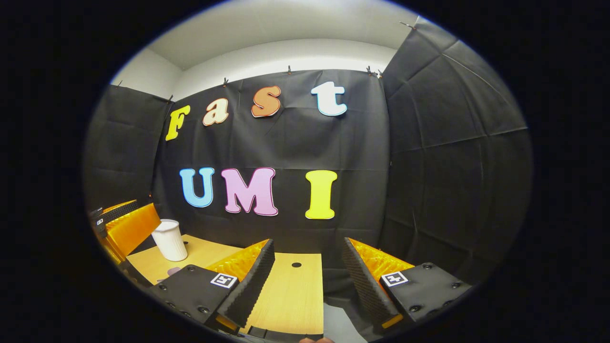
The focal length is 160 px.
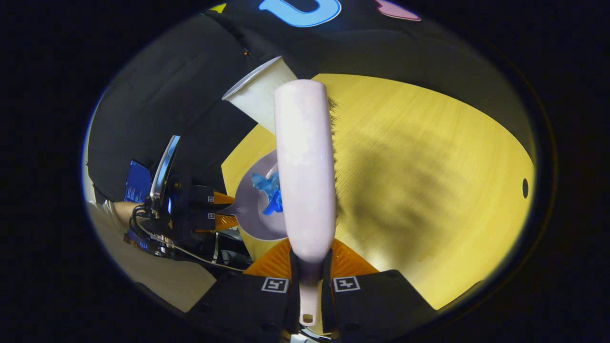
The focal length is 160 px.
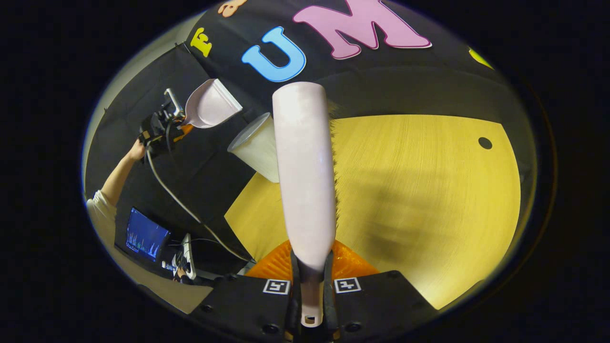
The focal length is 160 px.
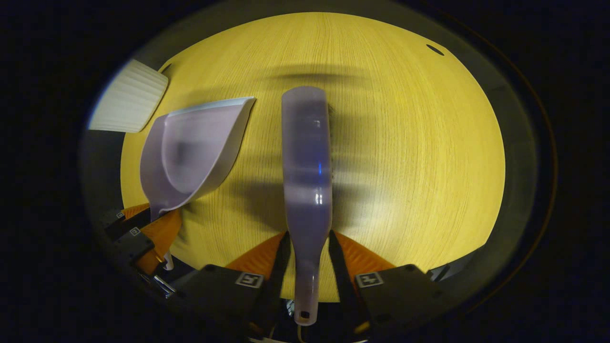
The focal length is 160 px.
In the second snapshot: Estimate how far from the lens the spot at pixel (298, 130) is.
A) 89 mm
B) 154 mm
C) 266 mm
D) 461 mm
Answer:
A) 89 mm
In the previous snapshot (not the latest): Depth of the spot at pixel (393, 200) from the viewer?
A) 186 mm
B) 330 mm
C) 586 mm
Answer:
B) 330 mm
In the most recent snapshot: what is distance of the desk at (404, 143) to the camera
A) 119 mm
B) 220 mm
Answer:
A) 119 mm
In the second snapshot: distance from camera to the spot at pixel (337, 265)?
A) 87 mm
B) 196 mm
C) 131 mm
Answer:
A) 87 mm
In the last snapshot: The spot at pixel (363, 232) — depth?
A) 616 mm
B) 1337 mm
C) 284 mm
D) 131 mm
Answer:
D) 131 mm
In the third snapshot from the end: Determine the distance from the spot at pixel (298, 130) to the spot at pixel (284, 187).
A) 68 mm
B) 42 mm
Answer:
B) 42 mm
